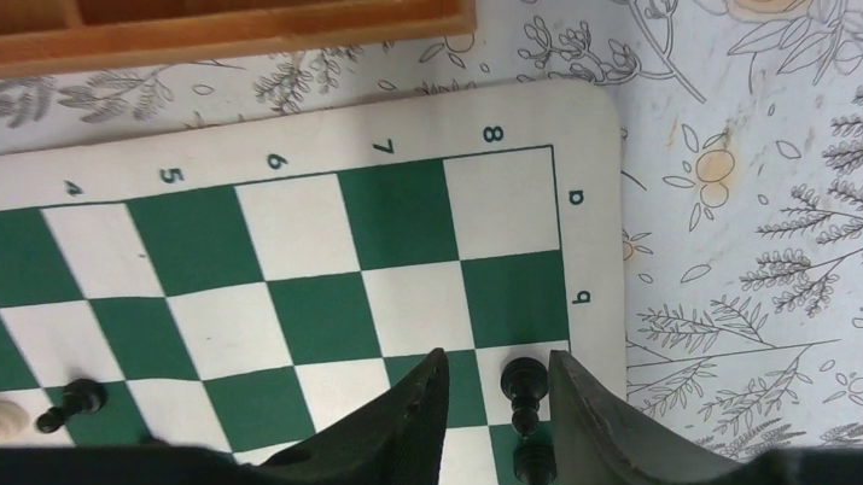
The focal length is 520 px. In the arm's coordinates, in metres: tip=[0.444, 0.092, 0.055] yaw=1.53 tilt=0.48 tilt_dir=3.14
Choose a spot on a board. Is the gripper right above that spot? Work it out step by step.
Board: pixel (235, 268)
Spot straight below the gripper: (503, 293)
Offset right in the image ≈ -0.098 m
Offset up in the image ≈ 0.010 m
Image right, in the arm's axes = (cos(yaw), sin(yaw)) = (cos(1.53), sin(1.53)) = (0.041, 0.999)
Image up, in the arm's axes = (-sin(yaw), cos(yaw)) = (-0.999, 0.041)
Move = offset right * image right + offset up * image up = -0.098 * (0.041, 0.999) + 0.010 * (-0.999, 0.041) = (-0.014, -0.097) m
Target = tip + move = (0.444, 0.092) + (-0.014, -0.097) = (0.430, -0.005) m
Length of the move = sqrt((-0.014)^2 + (-0.097)^2) = 0.098 m
Lined up (within 0.02 m)? 0.098 >= 0.02, so no
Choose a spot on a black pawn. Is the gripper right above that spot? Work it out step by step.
Black pawn: pixel (82, 395)
Spot straight below the gripper: (503, 293)
Offset right in the image ≈ -0.171 m
Offset up in the image ≈ -0.042 m
Image right, in the arm's axes = (cos(yaw), sin(yaw)) = (cos(1.53), sin(1.53)) = (0.041, 0.999)
Image up, in the arm's axes = (-sin(yaw), cos(yaw)) = (-0.999, 0.041)
Move = offset right * image right + offset up * image up = -0.171 * (0.041, 0.999) + (-0.042) * (-0.999, 0.041) = (0.035, -0.173) m
Target = tip + move = (0.444, 0.092) + (0.035, -0.173) = (0.479, -0.081) m
Length of the move = sqrt(0.035^2 + (-0.173)^2) = 0.177 m
Lined up (within 0.02 m)? 0.177 >= 0.02, so no
